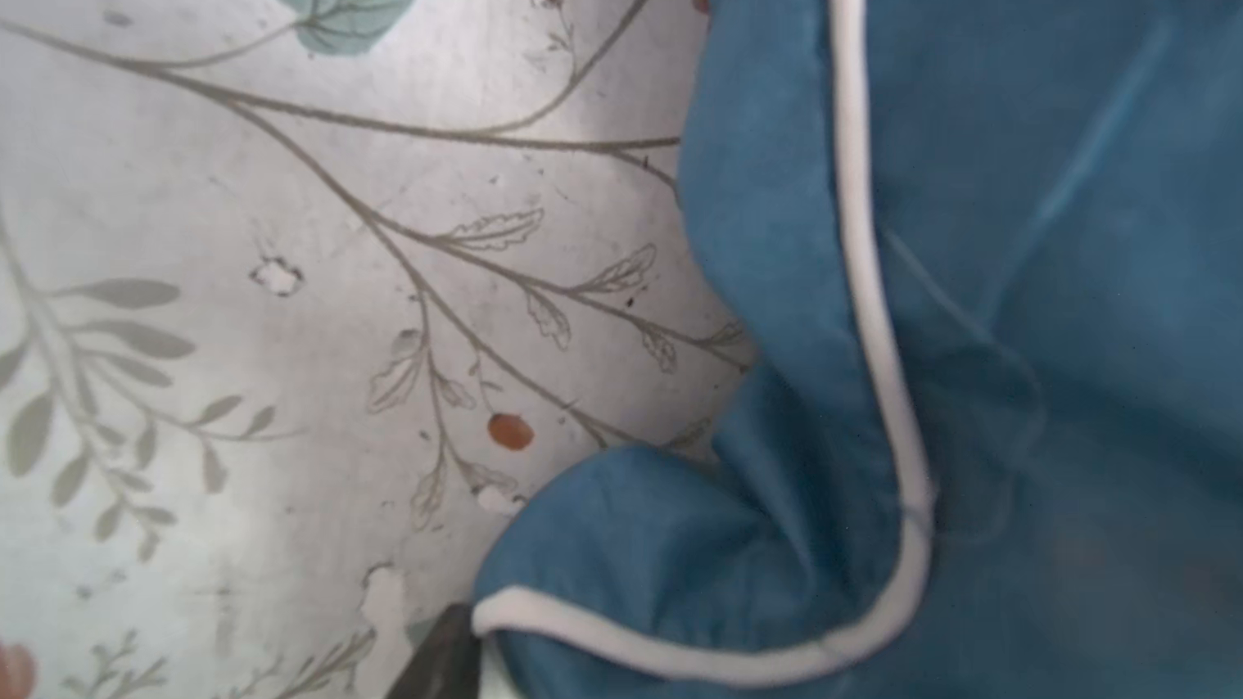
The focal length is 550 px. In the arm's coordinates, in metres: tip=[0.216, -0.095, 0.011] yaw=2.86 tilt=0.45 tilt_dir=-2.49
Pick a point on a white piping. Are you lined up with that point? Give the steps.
White piping: at (516, 607)
Going straight down, the gripper lands at: (612, 629)
Error right in the picture ≈ -0.017 m
Error up in the picture ≈ 0.009 m
Picture right, in the arm's axes = (cos(yaw), sin(yaw)) = (cos(2.86), sin(2.86)) = (-0.961, 0.278)
Picture up, in the arm's axes = (-sin(yaw), cos(yaw)) = (-0.278, -0.961)
Move = error right · picture right + error up · picture up = -0.017 · (-0.961, 0.278) + 0.009 · (-0.278, -0.961) = (0.014, -0.013) m
Target = tip + move = (0.216, -0.095) + (0.014, -0.013) = (0.230, -0.108) m
Length of the move = √(0.014² + (-0.013)²) = 0.019 m
Lined up (within 0.02 m)? 0.019 < 0.02, so yes
